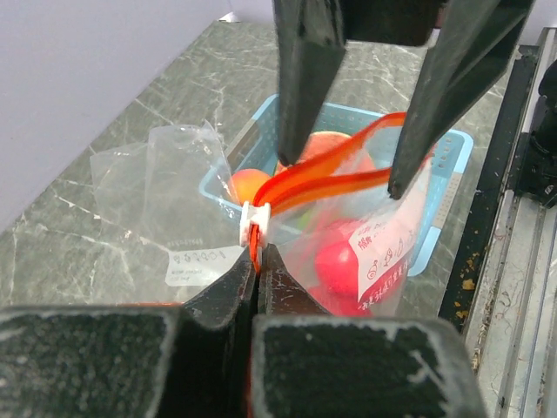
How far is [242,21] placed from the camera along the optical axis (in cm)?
91.9

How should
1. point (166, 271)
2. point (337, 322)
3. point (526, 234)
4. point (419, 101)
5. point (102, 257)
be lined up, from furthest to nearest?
point (102, 257), point (166, 271), point (526, 234), point (419, 101), point (337, 322)

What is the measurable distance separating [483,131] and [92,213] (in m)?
0.652

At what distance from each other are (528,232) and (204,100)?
23.76 inches

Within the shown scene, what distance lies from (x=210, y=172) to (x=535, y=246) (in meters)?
0.415

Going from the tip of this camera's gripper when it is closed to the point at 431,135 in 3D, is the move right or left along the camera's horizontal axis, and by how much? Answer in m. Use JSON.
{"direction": "right", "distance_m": 0.055}

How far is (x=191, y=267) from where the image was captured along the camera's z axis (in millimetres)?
485

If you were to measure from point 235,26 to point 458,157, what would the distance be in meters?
0.691

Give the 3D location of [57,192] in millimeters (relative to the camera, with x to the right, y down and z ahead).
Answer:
(-418, -37, 640)

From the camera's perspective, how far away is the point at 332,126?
0.518 meters

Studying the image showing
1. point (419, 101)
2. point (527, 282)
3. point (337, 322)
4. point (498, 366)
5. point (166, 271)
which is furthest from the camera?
point (166, 271)

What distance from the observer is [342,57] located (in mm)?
154

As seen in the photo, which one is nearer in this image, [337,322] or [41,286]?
[337,322]

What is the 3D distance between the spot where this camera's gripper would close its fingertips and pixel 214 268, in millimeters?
345

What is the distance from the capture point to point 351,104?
608 mm

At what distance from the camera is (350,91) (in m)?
0.628

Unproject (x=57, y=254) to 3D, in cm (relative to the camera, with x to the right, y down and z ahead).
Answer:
(-36.1, 7.1, 55.2)

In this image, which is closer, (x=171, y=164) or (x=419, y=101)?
(x=419, y=101)

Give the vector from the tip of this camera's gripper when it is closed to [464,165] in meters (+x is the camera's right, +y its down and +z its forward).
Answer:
(0.212, -0.071, 0.237)

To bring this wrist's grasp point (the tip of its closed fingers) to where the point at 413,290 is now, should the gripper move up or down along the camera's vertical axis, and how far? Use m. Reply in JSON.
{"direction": "down", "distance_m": 0.075}

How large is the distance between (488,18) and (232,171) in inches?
16.19

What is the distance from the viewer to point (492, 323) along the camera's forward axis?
0.368 m

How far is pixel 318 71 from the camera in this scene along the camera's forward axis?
138mm

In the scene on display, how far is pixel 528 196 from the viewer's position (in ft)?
1.447

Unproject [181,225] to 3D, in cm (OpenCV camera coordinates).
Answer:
(-15.0, 2.3, 53.2)

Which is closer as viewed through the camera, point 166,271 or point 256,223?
point 256,223

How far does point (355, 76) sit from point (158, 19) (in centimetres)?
45.8
